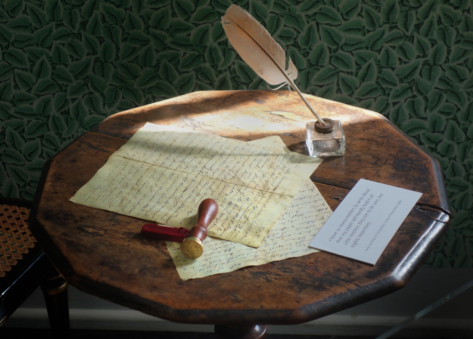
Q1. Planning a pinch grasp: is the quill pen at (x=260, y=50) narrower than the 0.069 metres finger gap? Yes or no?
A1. yes

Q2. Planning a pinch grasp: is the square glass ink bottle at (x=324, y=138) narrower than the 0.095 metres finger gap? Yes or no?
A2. yes

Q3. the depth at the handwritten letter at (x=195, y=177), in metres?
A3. 0.824 metres

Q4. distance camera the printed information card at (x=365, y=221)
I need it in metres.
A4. 0.745 metres

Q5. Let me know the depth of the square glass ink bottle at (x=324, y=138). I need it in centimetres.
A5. 85.4 centimetres

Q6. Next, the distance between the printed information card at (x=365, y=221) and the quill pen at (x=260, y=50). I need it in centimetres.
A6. 31.0 centimetres

